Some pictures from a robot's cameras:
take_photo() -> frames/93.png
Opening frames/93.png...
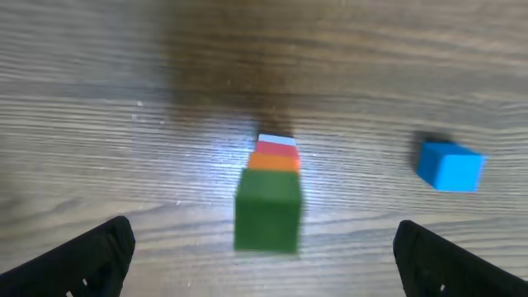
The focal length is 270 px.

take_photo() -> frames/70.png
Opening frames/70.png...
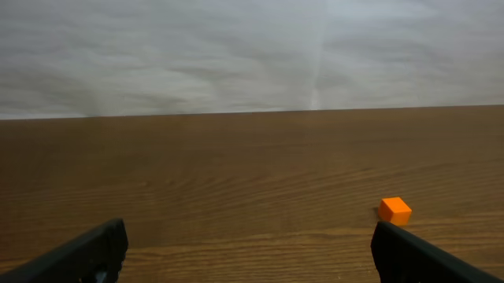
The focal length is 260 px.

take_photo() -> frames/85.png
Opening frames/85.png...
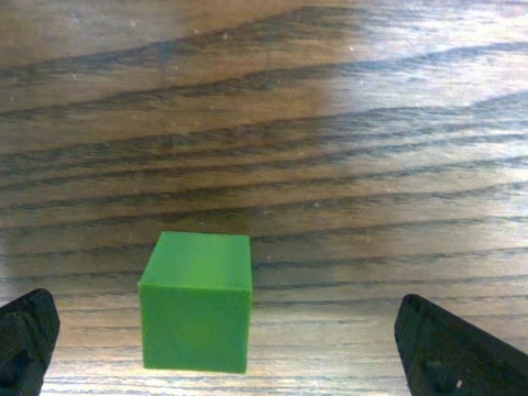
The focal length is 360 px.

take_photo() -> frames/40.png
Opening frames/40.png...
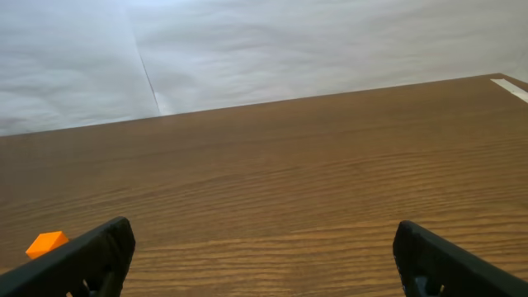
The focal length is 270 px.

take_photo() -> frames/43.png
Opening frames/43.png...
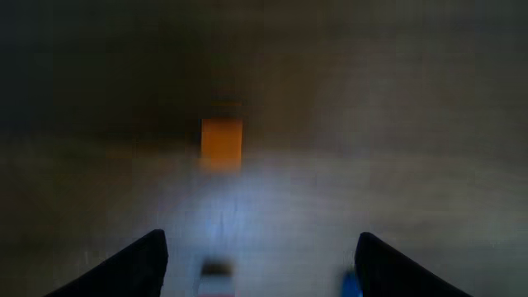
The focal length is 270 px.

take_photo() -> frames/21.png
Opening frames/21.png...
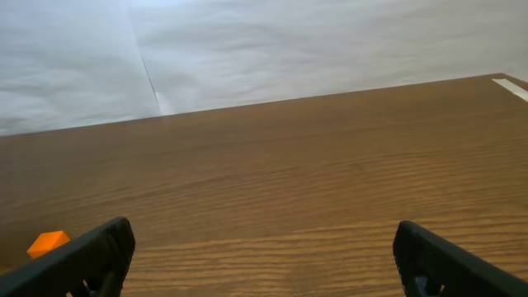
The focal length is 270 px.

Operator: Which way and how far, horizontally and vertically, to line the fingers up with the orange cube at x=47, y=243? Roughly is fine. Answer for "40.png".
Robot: 25 centimeters to the left and 16 centimeters down
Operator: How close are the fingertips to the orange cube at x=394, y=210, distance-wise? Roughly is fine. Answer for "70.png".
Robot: approx. 30 centimeters
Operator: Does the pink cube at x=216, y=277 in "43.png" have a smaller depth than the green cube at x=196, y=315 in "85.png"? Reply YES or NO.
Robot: NO
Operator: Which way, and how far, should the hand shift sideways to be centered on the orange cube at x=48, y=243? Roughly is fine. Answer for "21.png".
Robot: 25 centimeters to the left
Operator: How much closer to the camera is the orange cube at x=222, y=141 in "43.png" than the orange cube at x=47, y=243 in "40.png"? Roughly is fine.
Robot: 13 centimeters
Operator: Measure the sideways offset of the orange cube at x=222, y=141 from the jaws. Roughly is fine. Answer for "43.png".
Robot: 3 centimeters to the left
